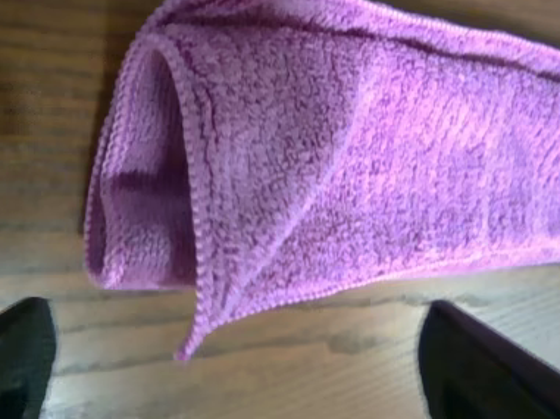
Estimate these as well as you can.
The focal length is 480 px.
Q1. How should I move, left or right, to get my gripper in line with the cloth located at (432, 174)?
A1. I'd say right.

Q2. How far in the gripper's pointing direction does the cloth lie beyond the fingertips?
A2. Something like 0.095 meters.

